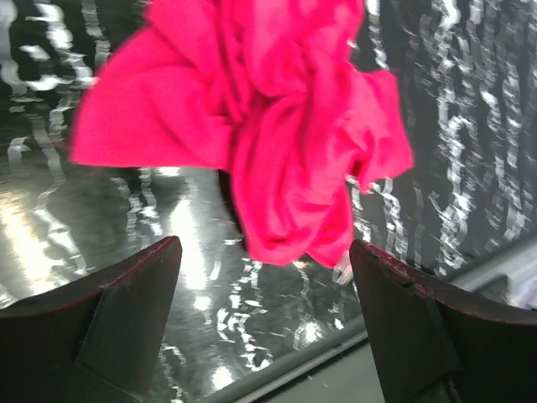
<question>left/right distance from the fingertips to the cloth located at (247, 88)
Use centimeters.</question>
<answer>1.7 cm to the left</answer>
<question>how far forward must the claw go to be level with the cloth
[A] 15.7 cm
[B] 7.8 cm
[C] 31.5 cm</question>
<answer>[A]</answer>
